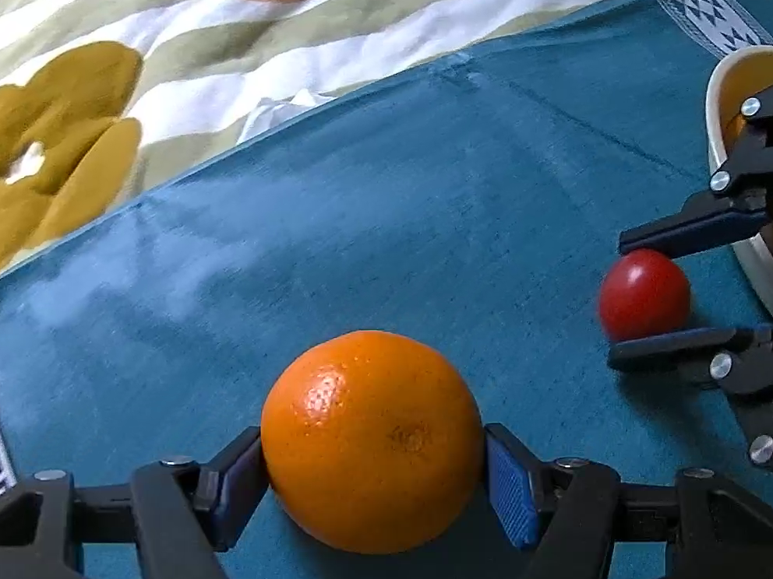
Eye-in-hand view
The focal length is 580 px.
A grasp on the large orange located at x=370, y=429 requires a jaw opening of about 52 mm.
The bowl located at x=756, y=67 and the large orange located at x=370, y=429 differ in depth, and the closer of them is the large orange.
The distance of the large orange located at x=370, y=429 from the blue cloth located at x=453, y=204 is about 115 mm.
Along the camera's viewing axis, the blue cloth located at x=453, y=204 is 214 mm out.
